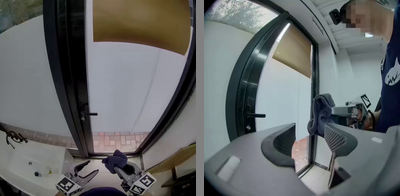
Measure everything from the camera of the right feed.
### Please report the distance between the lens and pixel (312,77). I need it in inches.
34.4 in

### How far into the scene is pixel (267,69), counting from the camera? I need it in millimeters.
425 mm

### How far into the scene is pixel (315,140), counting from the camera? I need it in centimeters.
82.5 cm

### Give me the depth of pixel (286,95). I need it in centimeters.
56.2 cm

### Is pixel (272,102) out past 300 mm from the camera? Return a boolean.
true

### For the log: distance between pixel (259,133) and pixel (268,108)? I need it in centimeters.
42.7 cm

